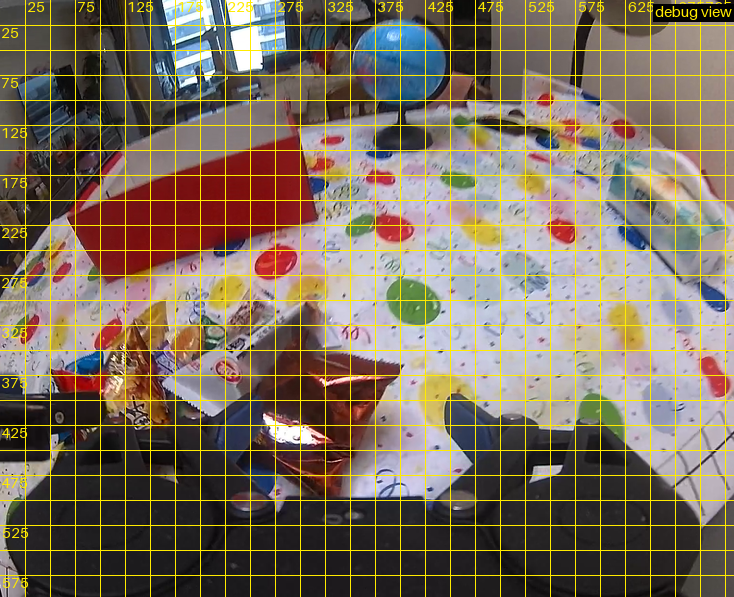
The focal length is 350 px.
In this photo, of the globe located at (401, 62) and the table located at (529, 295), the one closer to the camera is the table.
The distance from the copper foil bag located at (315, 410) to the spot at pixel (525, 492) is 141 mm.
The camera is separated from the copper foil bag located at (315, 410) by 181 mm.
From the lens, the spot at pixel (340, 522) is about 50 mm away.
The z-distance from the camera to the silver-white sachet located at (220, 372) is 189 mm.
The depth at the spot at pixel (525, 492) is 54 mm.
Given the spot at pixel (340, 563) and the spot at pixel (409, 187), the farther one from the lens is the spot at pixel (409, 187).
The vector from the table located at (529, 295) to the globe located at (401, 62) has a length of 344 mm.
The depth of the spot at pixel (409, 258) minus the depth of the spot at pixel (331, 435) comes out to 154 mm.
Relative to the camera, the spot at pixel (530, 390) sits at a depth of 226 mm.
